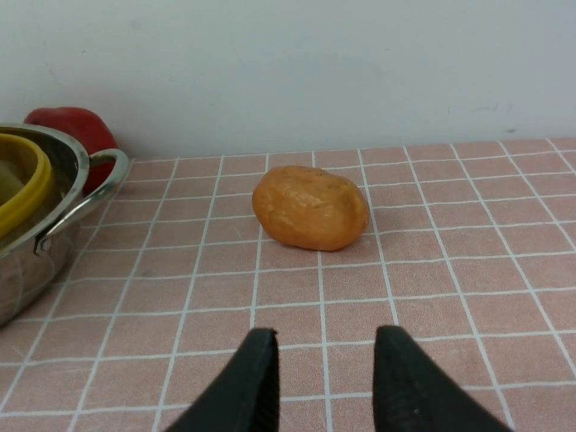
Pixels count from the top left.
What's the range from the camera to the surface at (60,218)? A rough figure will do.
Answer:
Around 37 cm
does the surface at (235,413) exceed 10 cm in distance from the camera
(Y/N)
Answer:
N
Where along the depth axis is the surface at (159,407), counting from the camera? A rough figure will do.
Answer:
Around 31 cm
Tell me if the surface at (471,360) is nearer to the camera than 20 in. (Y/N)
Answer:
Y
